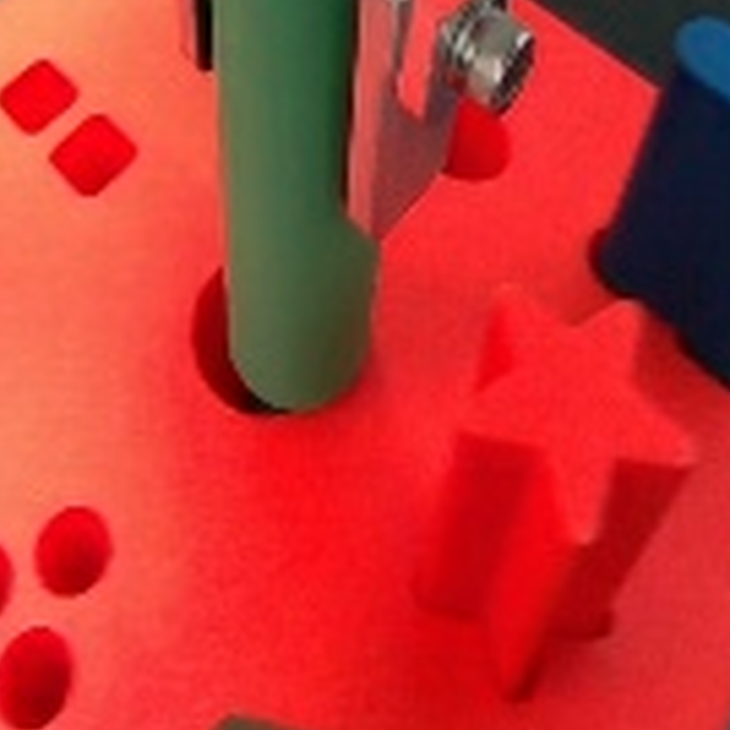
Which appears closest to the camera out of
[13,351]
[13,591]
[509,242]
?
[13,591]

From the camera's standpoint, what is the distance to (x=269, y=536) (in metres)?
0.175

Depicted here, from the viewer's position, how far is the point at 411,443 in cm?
18.6

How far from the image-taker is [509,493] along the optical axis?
0.139 metres

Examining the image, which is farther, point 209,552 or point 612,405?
point 209,552

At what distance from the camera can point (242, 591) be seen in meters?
0.170

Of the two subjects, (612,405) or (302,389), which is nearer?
(612,405)

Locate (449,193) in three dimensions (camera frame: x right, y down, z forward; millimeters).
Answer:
(21, -33, 217)

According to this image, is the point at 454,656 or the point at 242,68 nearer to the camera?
the point at 242,68

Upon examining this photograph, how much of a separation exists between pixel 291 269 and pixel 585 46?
129 mm

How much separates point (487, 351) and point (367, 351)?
0.047 meters

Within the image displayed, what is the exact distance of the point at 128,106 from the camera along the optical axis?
22.2 centimetres

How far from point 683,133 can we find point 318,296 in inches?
3.06

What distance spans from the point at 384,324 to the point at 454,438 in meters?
0.068

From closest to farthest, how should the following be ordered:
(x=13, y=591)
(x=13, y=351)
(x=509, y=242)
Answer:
(x=13, y=591), (x=13, y=351), (x=509, y=242)

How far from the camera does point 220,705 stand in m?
0.160

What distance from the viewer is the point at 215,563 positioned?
171 mm

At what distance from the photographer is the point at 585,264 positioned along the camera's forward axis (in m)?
0.211

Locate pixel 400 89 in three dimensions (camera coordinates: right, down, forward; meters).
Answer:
(0.005, -0.028, 0.115)

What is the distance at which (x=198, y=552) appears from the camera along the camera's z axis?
17.2 cm

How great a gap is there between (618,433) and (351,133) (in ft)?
0.173

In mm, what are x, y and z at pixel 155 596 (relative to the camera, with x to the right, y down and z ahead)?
(-41, 34, 167)
